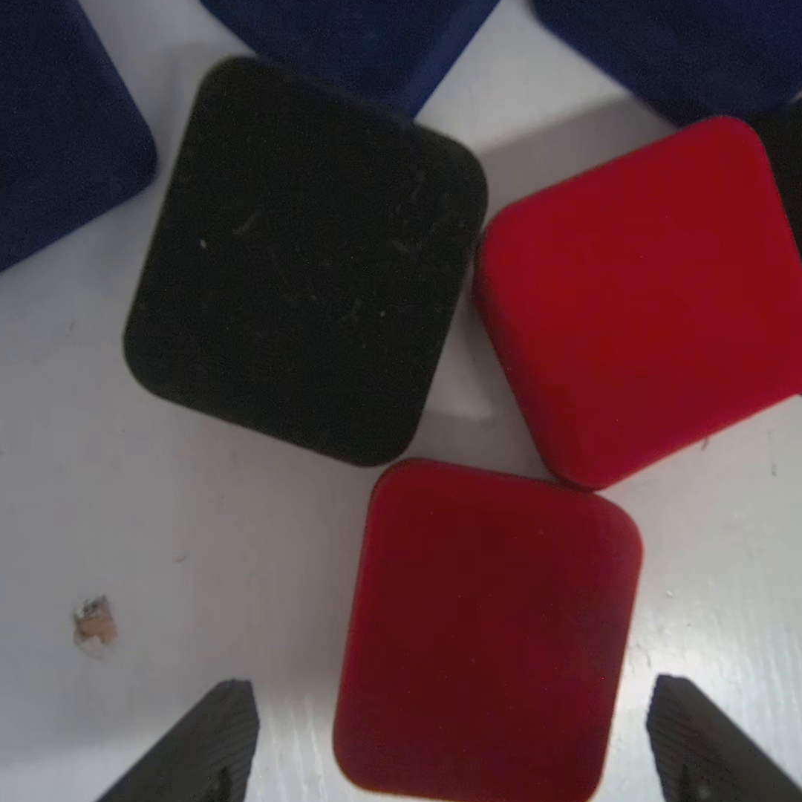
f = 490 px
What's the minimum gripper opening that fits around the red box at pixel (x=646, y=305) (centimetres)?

Close to 6.4 cm.

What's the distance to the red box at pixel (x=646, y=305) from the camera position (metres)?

Somewhere near 0.103 m.

